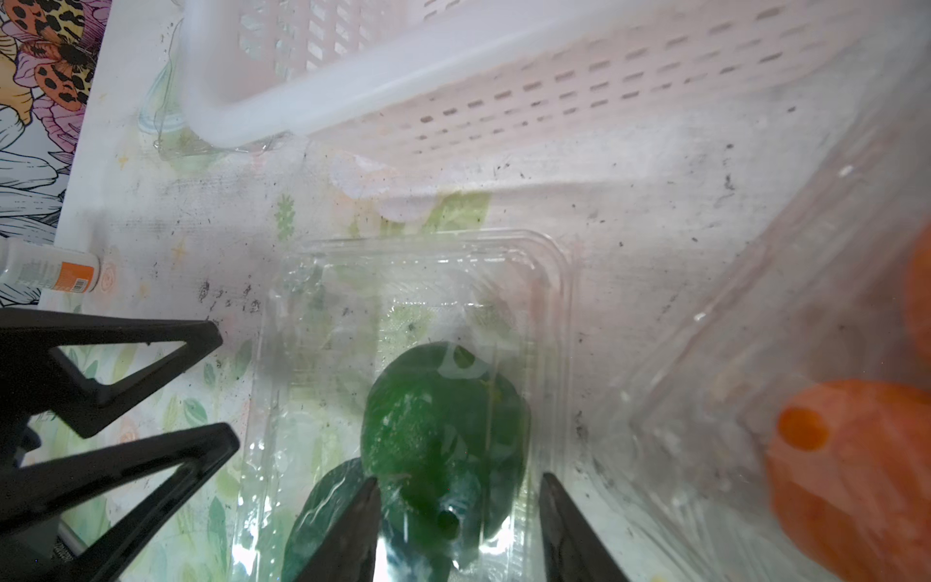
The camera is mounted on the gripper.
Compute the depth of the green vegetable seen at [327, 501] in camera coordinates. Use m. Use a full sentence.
From where the picture was taken, the green vegetable seen at [327, 501] is about 0.129m away.
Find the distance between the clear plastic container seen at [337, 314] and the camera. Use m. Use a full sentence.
In this image, the depth of the clear plastic container seen at [337, 314] is roughly 0.216m.
